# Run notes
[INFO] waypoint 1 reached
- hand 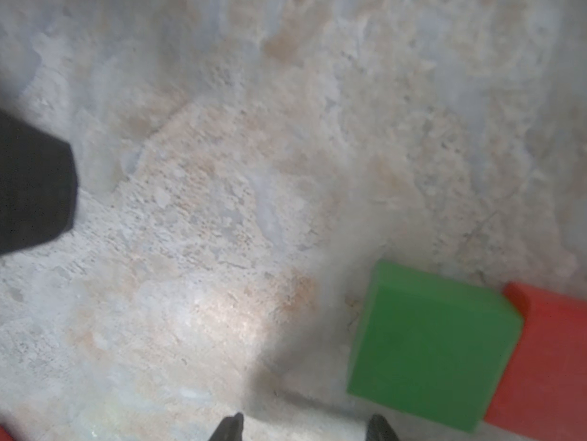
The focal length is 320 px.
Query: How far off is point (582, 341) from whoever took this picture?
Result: about 0.063 metres
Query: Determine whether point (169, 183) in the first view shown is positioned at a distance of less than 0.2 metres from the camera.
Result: yes
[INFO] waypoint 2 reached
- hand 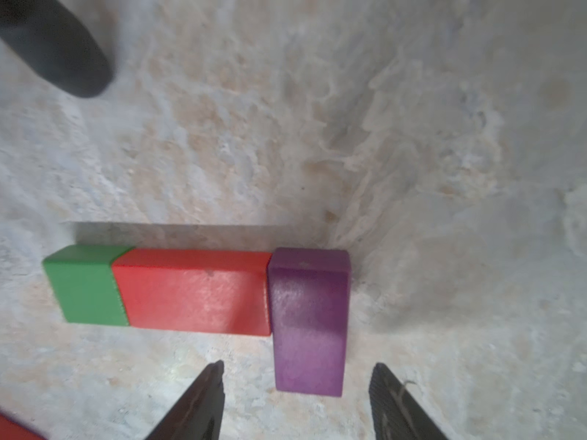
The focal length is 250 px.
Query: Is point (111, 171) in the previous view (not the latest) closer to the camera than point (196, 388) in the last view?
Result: no
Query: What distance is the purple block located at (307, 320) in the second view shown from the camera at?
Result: about 0.092 metres
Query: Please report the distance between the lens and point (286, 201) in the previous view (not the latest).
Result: about 0.089 metres
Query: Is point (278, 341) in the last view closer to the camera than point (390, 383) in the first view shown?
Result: no
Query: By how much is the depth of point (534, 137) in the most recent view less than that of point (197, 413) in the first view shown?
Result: 0.032 metres
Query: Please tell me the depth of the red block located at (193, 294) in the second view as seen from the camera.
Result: about 0.096 metres
